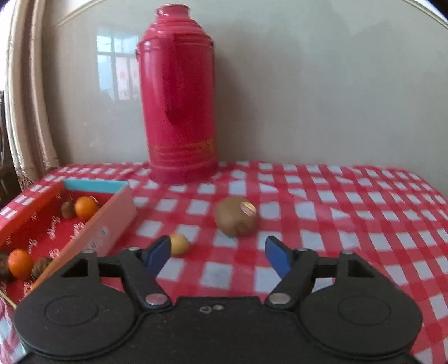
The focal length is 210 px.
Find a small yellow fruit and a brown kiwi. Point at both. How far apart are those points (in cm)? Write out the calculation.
Small yellow fruit: at (179, 244), depth ≈ 22.4 cm
Brown kiwi: at (236, 216), depth ≈ 24.2 cm
Gap in the image plane ≈ 7.1 cm
Depth gap = 24.2 - 22.4 = 1.8 cm
Straight-line distance = √(gap in the image plane² + depth gap²) = √(7.1² + 1.8²) = 7.3 cm
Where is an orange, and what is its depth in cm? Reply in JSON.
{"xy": [86, 207], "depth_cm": 27.6}
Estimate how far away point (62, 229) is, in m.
0.265
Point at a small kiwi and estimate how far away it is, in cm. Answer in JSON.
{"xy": [68, 209], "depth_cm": 28.5}
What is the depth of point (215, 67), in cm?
41.4
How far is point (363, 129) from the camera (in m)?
0.409
